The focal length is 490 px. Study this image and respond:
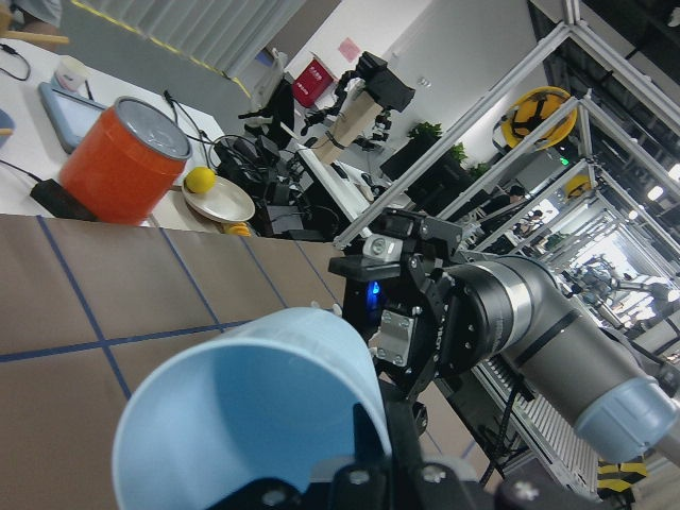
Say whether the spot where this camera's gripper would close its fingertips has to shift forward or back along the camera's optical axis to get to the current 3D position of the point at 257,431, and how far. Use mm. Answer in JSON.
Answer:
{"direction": "forward", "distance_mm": 57}

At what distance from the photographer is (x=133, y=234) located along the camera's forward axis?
2.688 feet

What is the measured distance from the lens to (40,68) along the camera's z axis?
3.652 ft

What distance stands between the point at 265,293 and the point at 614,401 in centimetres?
72.1

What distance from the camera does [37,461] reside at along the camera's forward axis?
1.646 ft

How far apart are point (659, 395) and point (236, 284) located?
722 millimetres

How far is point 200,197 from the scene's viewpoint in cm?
115.2

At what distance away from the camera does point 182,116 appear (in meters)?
1.594

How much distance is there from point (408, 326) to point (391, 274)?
4.8cm

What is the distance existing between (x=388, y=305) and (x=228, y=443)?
164mm

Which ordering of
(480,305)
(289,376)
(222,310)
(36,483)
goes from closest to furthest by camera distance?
(289,376) → (480,305) → (36,483) → (222,310)

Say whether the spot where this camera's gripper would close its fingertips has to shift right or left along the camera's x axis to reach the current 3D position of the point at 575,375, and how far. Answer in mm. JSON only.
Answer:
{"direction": "right", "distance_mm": 175}

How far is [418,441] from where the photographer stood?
141 millimetres

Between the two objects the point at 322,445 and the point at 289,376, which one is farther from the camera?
the point at 289,376

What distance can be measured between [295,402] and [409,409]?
8.6cm

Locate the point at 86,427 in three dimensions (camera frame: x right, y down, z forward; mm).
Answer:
(-297, 200, 565)

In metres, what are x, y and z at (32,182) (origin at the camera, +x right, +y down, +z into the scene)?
(-0.541, -0.125, 0.849)

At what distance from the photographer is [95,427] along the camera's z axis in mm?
574

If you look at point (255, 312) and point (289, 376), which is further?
point (255, 312)

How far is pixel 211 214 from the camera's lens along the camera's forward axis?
1.128 metres

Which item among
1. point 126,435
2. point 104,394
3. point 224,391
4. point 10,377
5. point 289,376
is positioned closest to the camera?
point 126,435

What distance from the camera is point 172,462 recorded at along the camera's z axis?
0.176 m

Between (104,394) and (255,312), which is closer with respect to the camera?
(104,394)

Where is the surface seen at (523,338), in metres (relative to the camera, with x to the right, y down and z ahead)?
(0.148, 0.070, 0.407)

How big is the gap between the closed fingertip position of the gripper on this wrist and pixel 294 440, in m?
0.078

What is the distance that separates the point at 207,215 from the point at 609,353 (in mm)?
916

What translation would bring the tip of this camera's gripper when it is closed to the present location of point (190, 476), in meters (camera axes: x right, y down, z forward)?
(-0.069, 0.024, 0.021)
